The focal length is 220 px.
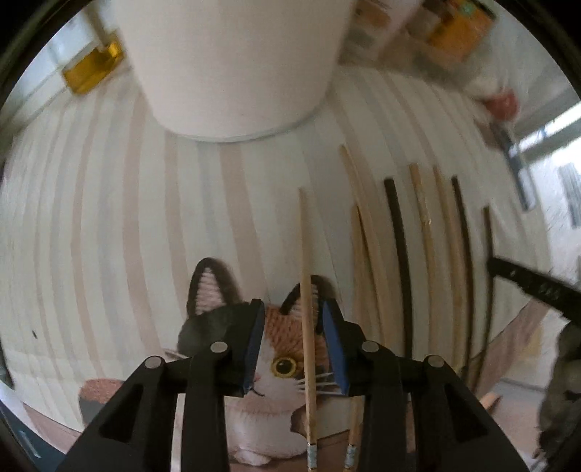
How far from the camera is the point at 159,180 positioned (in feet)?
0.444

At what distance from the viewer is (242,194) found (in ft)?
0.464

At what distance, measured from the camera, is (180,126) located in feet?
0.409

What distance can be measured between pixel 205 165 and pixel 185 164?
0.016 meters

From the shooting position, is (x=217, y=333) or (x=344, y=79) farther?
(x=344, y=79)

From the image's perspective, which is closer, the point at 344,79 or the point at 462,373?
the point at 462,373

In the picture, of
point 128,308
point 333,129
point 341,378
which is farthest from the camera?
point 333,129

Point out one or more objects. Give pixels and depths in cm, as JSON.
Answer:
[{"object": "striped table", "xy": [109, 236], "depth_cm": 12.4}, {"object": "pale bamboo chopstick", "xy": [304, 262], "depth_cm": 13.8}, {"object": "cat-shaped cushion", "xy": [276, 366], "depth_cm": 12.5}]

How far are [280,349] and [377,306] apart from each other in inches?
2.73

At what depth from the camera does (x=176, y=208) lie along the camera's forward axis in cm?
13.4

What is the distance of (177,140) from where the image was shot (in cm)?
14.1

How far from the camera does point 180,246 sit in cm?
13.1

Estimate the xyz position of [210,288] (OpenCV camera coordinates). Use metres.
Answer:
(-0.051, 0.026, 0.130)

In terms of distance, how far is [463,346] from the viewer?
0.473 ft

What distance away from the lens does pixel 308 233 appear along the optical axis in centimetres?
14.2

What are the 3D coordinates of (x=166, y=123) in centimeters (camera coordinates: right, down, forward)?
(-9.3, -9.1, 12.6)

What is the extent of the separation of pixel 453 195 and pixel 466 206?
0.83 inches

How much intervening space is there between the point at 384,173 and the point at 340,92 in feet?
0.293
